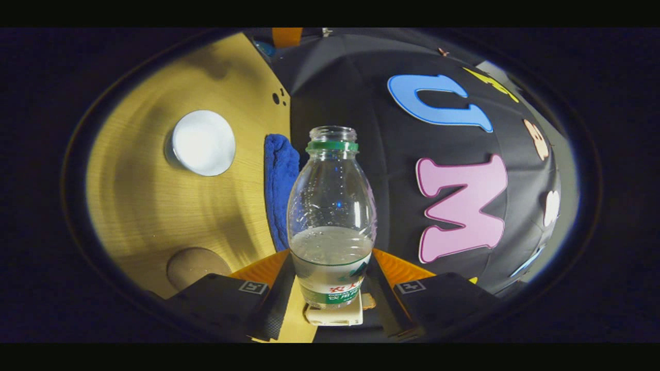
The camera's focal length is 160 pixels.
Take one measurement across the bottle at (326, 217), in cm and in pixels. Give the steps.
Actual span ≈ 5.9 cm
Edges: (287, 217), (376, 217)
Span in pixels = 376 - 287 = 89 px
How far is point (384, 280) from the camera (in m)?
0.084
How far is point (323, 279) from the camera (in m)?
0.100
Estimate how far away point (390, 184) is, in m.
0.468
